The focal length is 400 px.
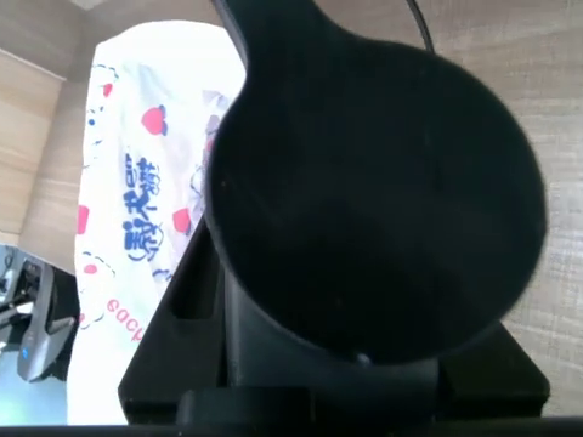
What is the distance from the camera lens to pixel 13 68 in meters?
0.687

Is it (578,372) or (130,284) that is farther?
(130,284)

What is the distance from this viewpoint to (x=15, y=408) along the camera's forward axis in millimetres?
2085

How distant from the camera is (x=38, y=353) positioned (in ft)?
5.174

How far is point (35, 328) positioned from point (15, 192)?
1.203 m

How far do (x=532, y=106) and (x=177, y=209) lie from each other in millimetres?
315

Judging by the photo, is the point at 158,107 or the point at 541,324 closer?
the point at 541,324

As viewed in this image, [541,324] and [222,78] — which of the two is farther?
[222,78]

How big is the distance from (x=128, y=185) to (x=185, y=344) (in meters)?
0.326

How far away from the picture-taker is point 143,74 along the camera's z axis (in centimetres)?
37.0

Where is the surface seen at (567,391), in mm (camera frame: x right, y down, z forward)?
(138, 87, 206)

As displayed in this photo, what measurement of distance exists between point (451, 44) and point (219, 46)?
182 millimetres

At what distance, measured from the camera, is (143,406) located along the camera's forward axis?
66 mm

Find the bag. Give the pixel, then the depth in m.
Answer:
[142, 219], 0.379 m

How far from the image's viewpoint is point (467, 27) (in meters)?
0.287

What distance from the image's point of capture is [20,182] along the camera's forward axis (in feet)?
2.358

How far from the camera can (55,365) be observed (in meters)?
1.638

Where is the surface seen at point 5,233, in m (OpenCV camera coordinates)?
(-0.538, 0.029, 0.712)
